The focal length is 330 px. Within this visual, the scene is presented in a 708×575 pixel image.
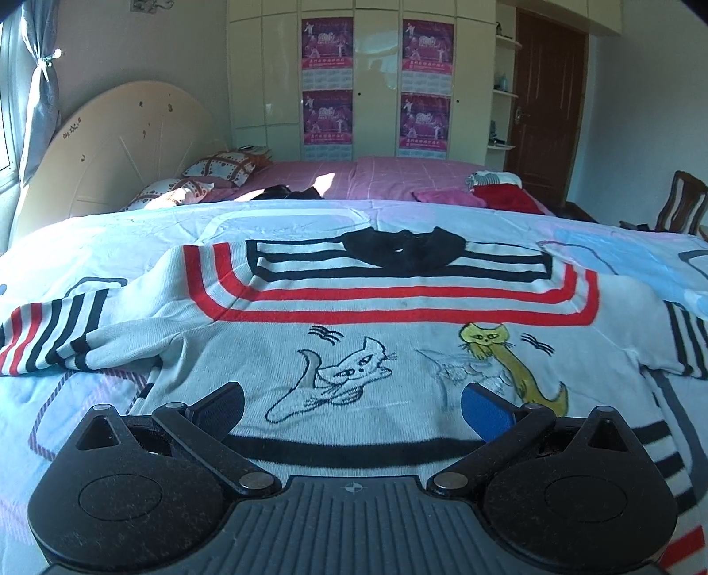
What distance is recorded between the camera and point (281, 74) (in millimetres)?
2028

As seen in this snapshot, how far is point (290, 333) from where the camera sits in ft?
0.911

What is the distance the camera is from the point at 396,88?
208.7 cm

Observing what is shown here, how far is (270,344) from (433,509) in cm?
22.5

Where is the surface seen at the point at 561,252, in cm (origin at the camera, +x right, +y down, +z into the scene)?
(30.4, -8.2, 41.7)

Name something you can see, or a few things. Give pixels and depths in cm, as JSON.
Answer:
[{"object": "cat drawings", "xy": [341, 381], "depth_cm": 23.5}, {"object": "black collar", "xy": [403, 248], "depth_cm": 39.4}, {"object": "sweater", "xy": [354, 336], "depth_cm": 27.4}]

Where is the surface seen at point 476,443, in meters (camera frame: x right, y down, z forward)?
(0.077, 0.086, 0.188)

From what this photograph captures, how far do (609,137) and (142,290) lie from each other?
11.501ft

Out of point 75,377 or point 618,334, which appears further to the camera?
point 618,334

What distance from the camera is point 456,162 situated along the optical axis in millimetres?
1902

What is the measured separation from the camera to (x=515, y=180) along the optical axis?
1.382 meters

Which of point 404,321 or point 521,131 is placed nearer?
point 404,321

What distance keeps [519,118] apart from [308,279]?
10.431 ft

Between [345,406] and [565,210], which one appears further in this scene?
[565,210]

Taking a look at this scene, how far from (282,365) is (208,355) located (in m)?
0.063

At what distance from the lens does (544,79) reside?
219.1 cm

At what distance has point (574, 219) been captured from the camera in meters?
2.688

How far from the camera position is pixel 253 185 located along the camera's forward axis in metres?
1.622
